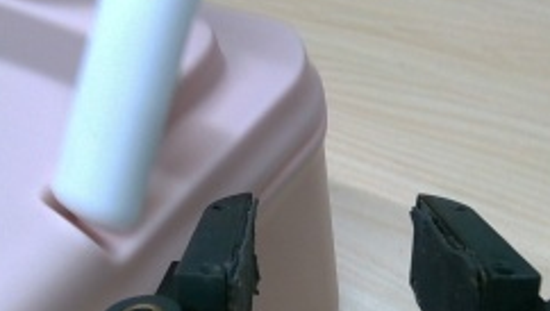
Say which is nearer to the lens: pixel (376, 7) or pixel (203, 246). -> pixel (203, 246)
Say which is nearer to the lens: pixel (167, 166) or pixel (212, 241). -> pixel (212, 241)
Say which is nearer to the lens: pixel (430, 209) or pixel (203, 259). -> pixel (203, 259)
depth from camera for pixel (446, 300)
I need it in centimetres. Don't use digits. -> eight centimetres
Estimate the true distance between pixel (376, 7) and pixel (430, 209). I need it in centimetres. Don't use digits. -> thirty-seven centimetres
